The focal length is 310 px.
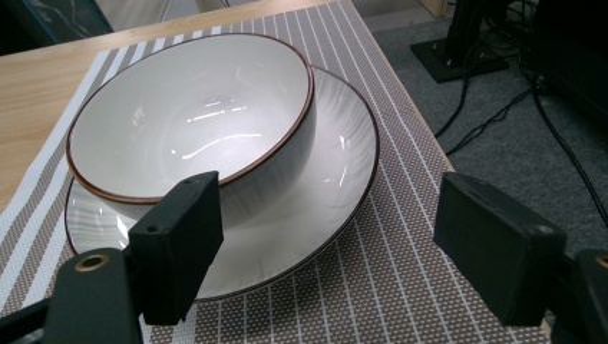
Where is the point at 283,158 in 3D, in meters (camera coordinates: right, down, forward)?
(-0.008, -0.005, 0.122)

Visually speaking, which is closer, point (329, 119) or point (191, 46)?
point (191, 46)

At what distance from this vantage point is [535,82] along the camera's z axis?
1.15 meters

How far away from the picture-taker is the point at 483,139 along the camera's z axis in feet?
3.43

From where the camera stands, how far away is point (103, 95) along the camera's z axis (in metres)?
0.16

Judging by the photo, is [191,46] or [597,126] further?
[597,126]

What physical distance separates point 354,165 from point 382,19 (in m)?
1.75

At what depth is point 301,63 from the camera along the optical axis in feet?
0.50

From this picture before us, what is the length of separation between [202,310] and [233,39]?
14.9cm

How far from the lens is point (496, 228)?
0.07 m

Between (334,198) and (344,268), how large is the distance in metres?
0.04

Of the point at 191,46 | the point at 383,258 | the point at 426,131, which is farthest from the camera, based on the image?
the point at 426,131

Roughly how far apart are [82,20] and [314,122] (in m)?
2.01

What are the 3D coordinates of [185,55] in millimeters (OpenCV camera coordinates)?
(-70, -70, 186)

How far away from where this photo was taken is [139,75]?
178 mm

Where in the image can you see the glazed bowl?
[191,122]

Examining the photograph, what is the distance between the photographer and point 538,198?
88.1cm

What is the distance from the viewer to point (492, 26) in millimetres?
1399
